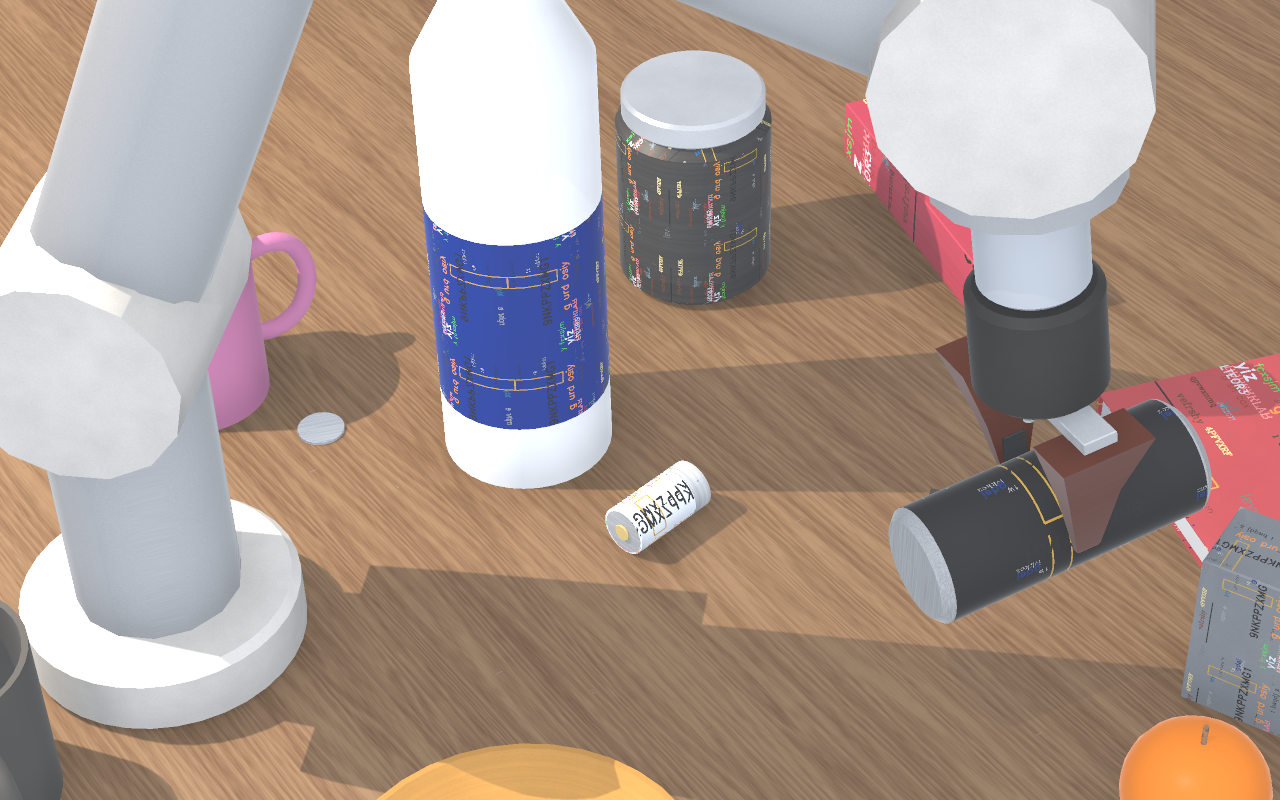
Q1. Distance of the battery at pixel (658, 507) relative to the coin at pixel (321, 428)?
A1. 0.20 m

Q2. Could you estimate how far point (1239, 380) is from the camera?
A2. 1.33 m

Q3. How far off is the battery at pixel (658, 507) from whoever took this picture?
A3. 1.25 m

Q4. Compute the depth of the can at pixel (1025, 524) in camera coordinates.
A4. 1.06 m

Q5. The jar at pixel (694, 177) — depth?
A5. 1.35 m

